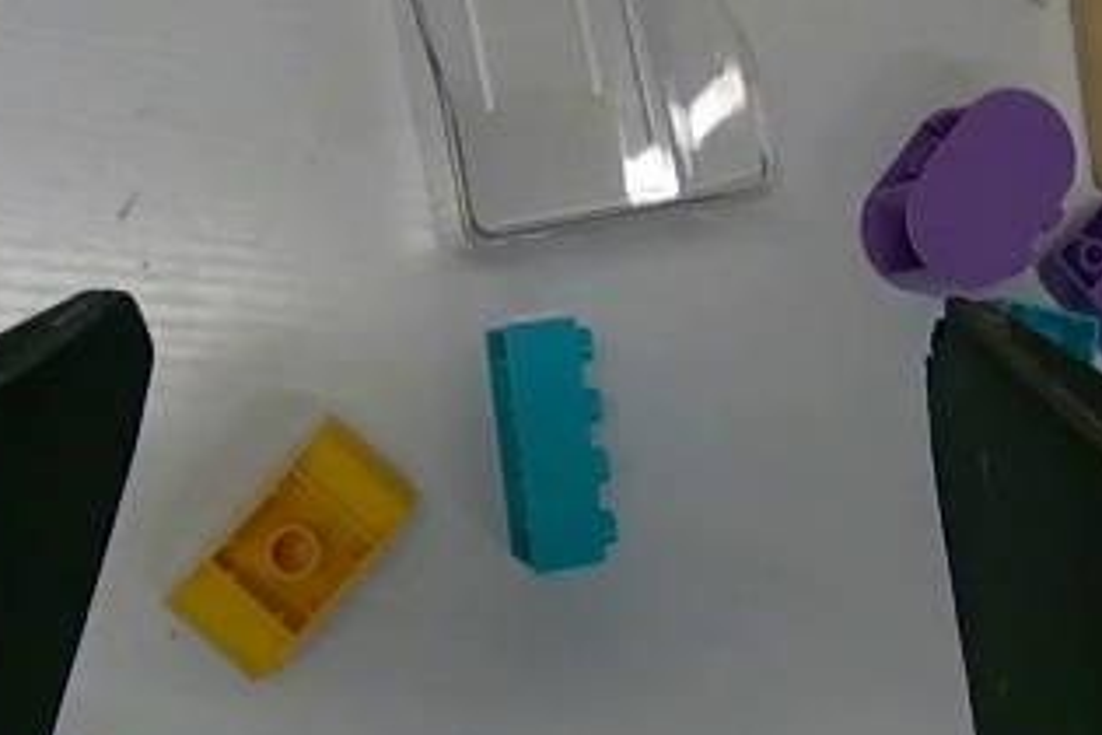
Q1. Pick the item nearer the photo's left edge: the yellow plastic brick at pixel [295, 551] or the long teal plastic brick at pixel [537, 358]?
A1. the yellow plastic brick

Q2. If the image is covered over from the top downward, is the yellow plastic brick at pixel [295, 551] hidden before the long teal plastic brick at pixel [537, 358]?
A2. no

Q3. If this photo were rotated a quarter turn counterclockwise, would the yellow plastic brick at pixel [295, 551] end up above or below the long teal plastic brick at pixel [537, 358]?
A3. below

